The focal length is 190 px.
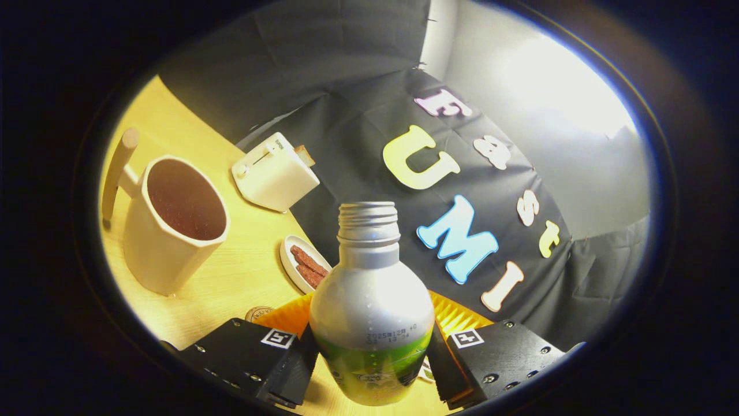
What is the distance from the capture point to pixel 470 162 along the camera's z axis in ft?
2.745

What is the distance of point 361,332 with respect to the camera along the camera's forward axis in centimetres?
6.7

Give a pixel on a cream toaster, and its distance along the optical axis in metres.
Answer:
(275,174), 0.363 metres

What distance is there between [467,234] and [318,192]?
663 mm

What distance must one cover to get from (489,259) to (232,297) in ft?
2.934

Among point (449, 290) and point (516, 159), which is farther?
point (516, 159)

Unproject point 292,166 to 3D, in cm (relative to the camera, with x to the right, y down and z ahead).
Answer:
(-18.4, -12.6, 38.6)

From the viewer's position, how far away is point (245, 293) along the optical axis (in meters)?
0.189

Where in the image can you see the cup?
[172, 222]

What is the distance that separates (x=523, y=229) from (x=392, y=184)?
29.67 inches

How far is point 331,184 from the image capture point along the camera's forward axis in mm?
761

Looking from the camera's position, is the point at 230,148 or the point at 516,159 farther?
the point at 516,159

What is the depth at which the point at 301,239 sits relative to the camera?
0.453 metres

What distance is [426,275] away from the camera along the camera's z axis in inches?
27.20

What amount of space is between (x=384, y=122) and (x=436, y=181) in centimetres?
44.4

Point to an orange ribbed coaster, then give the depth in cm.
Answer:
[453,315], 9.0 cm

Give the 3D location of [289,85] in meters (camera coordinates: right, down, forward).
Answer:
(-0.452, -0.798, 0.695)

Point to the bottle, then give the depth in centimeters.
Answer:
(372, 301), 7.3 centimeters

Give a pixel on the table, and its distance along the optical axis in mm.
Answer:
(242, 271), 218 mm

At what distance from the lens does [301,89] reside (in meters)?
0.771

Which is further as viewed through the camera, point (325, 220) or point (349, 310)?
point (325, 220)

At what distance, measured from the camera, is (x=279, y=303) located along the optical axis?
9.27 inches
